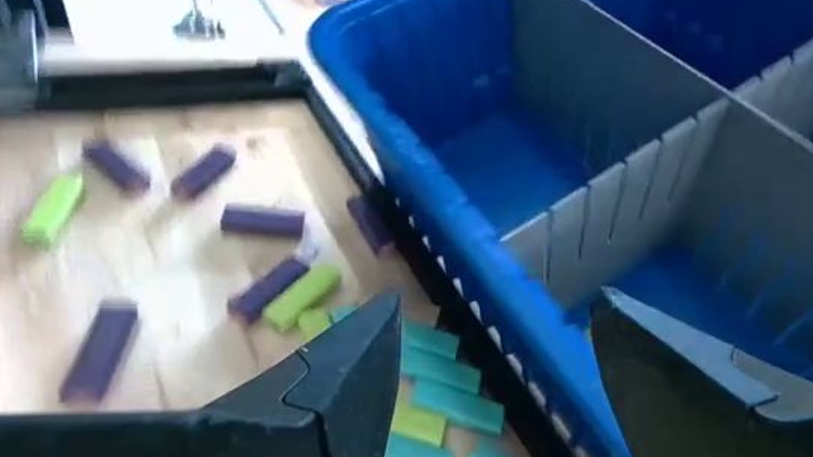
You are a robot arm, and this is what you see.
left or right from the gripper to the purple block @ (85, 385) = Left.
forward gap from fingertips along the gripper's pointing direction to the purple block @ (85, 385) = 17.1 centimetres.
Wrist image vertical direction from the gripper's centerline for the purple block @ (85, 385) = Down.
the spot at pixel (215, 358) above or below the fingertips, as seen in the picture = Below.
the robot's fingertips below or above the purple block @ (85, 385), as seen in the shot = Above.
